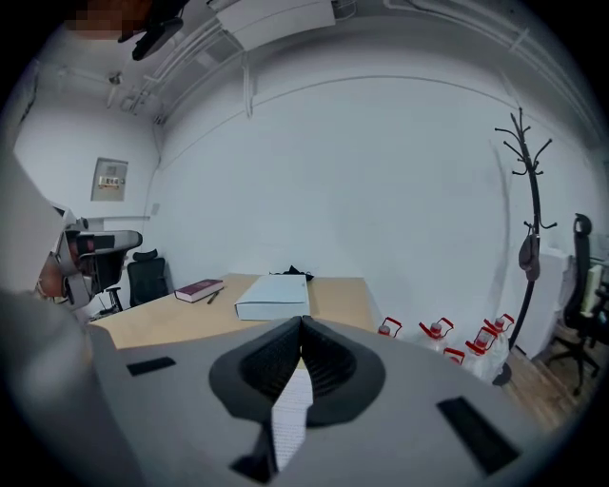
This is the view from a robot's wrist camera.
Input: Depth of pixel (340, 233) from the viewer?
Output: That's 789 millimetres.
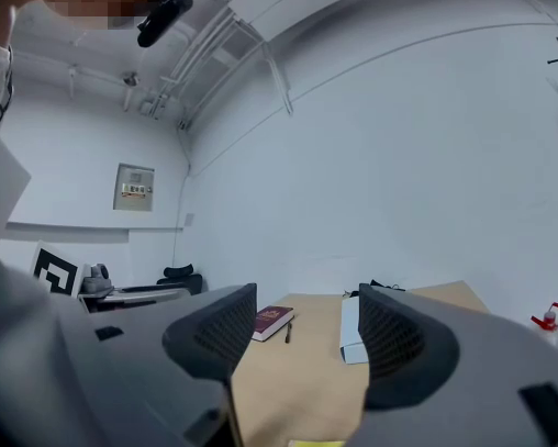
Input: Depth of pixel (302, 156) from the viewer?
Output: That's 995 millimetres.
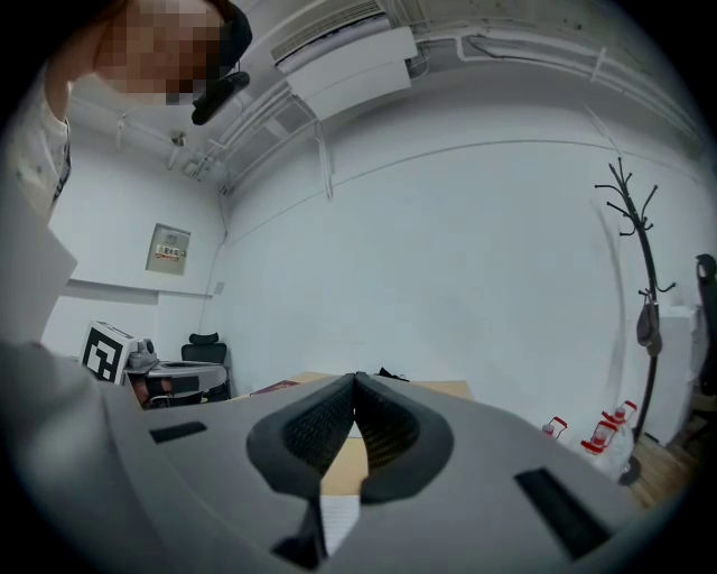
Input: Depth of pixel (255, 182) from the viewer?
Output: That's 1718 millimetres.
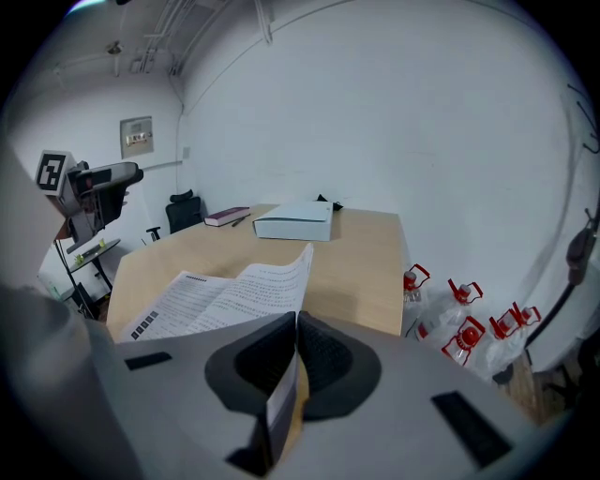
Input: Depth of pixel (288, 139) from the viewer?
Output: That's 752 millimetres.
